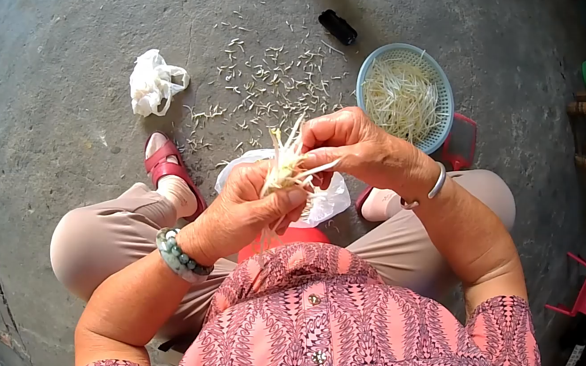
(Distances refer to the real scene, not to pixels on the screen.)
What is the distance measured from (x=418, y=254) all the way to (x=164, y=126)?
651 millimetres

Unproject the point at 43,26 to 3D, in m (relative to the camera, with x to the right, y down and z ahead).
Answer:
(-0.929, -0.602, 0.573)

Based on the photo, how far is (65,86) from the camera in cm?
62.0

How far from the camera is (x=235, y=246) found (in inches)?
9.37

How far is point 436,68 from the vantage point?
2.049ft

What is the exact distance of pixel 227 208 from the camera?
235 millimetres

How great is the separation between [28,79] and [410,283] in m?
1.309

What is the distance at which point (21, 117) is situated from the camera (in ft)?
2.031

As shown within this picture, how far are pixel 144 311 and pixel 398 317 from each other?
0.258 metres

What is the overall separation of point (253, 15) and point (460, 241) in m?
0.712

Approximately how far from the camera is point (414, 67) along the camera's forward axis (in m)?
0.657

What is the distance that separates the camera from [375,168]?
9.39 inches

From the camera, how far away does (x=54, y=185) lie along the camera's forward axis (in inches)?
25.96

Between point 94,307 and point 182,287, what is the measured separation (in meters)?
0.111

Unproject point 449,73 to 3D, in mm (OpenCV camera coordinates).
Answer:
(526, -348, 740)

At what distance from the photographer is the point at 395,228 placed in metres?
0.417

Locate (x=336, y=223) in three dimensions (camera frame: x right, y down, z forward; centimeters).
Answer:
(12.0, 11.2, 74.3)

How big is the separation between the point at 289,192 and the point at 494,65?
105.3 cm
